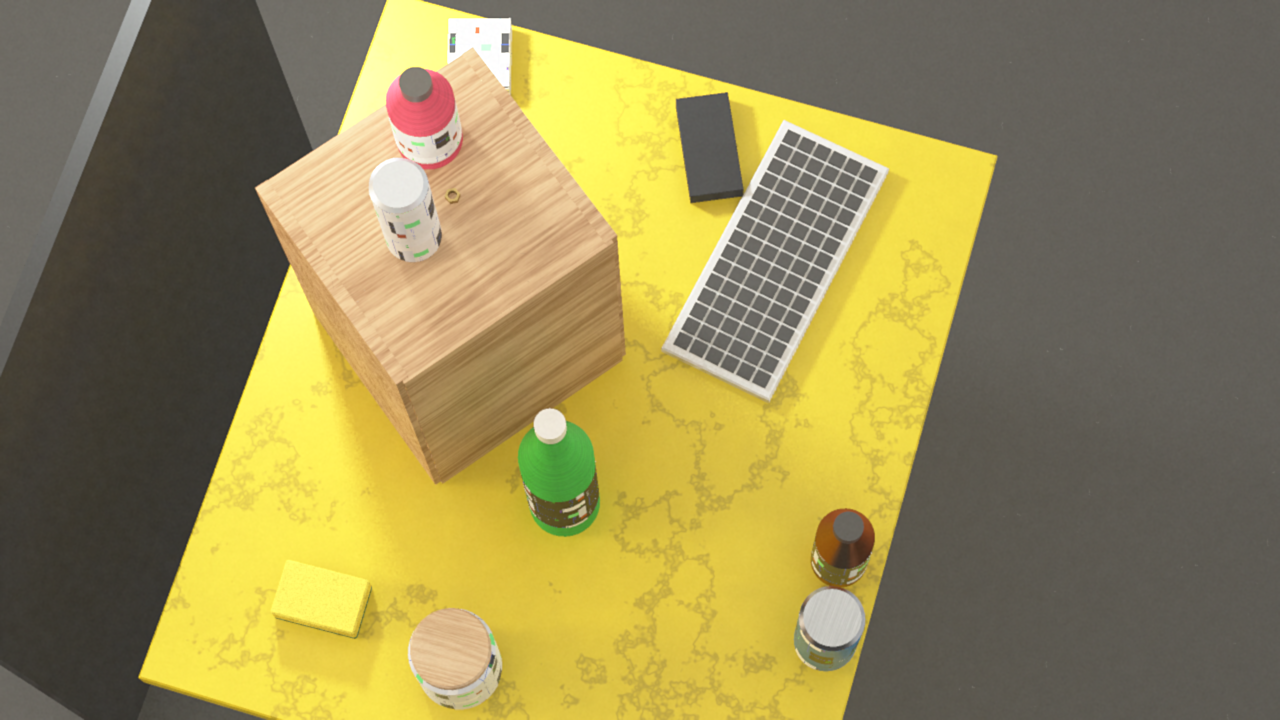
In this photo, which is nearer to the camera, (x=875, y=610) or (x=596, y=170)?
(x=596, y=170)

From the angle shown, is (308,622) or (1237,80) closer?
(308,622)

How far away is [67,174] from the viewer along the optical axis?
2444 millimetres

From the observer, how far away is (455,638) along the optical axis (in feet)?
7.692

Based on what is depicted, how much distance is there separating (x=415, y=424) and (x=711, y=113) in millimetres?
552

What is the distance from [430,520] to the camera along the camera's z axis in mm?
2501

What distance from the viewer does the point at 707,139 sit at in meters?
2.606

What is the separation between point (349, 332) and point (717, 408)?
0.452 m

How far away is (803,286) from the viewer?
100.65 inches

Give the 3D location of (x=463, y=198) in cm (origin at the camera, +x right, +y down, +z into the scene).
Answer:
(-16.7, -15.3, 221.9)

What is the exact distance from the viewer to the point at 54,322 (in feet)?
8.160

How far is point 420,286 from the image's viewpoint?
2.193 metres

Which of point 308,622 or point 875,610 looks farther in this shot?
point 875,610

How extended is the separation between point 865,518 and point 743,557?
164mm

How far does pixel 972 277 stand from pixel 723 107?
89.6 cm

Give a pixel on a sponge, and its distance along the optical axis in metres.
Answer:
(321, 599), 2.448 metres

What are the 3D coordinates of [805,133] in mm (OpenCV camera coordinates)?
(184, -252, 2614)

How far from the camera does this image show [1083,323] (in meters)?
3.383
